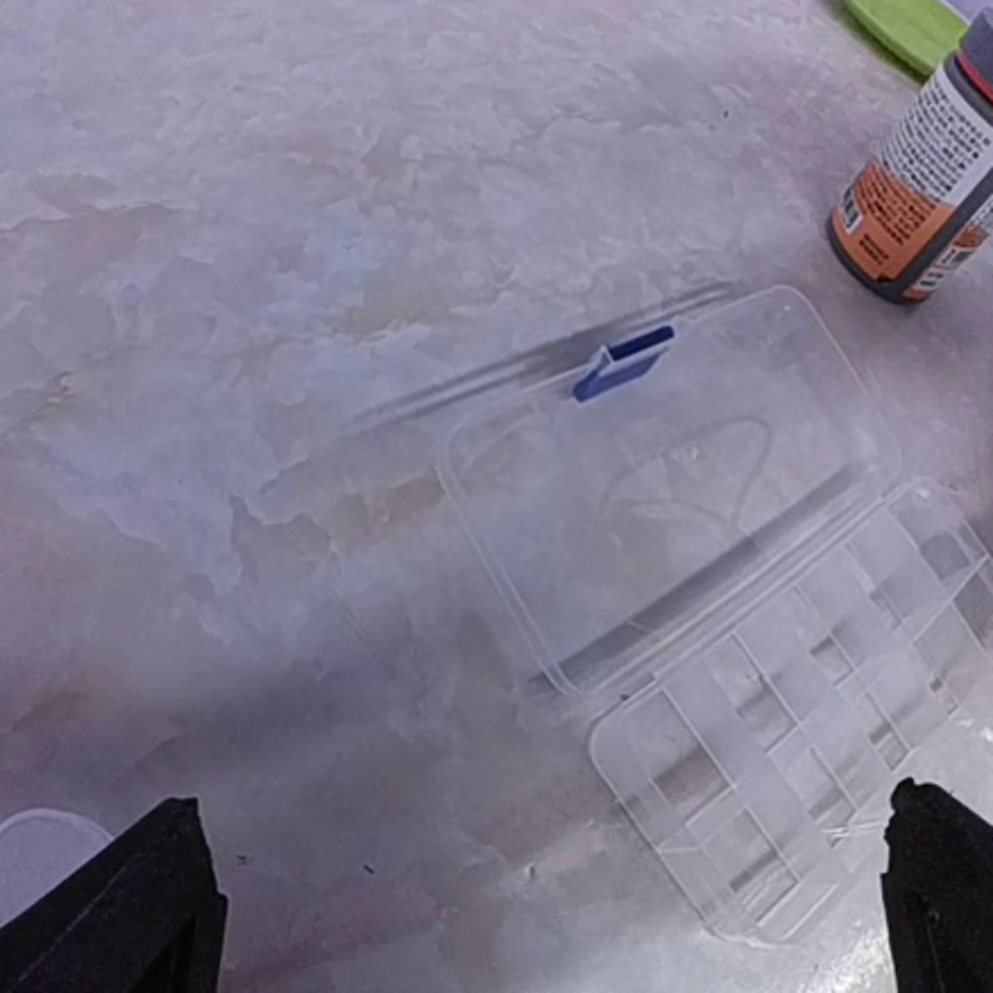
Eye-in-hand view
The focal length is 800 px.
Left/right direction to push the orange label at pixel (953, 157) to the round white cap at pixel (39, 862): left.
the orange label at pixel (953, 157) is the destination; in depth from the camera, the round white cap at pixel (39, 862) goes farther
